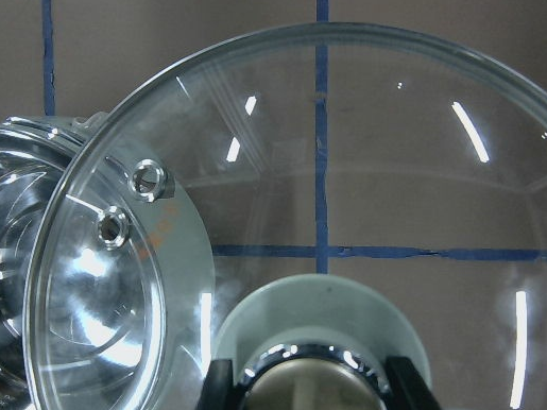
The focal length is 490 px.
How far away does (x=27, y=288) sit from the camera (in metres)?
0.200

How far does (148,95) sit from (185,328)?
0.148m

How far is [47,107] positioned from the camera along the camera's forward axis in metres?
0.441

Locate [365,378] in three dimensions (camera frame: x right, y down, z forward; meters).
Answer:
(0.025, 0.046, 0.131)

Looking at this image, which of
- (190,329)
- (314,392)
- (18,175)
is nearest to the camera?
(314,392)

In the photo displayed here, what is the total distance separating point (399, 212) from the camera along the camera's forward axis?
41.0 cm

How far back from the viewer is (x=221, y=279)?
1.406 ft

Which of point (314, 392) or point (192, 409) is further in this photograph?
point (192, 409)

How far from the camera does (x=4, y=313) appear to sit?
417 mm

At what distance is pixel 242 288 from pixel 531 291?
0.781 feet

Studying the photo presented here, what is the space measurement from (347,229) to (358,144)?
0.235ft

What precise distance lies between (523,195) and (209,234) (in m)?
0.259

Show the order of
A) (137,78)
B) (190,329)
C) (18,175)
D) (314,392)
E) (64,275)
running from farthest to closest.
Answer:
(137,78) → (18,175) → (190,329) → (64,275) → (314,392)

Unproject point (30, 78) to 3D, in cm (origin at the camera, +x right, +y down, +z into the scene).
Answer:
(-21.7, -11.4, 44.1)

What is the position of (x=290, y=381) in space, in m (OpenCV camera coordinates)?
(0.005, 0.047, 0.132)

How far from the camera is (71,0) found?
0.432m

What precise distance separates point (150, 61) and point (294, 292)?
330mm

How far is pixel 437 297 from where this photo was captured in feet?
1.347

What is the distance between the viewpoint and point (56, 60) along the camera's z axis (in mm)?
437

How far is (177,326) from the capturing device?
27.7cm

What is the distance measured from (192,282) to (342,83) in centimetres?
20.9

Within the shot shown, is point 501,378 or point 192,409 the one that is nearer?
point 192,409

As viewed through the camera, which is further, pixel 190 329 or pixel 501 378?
pixel 501 378
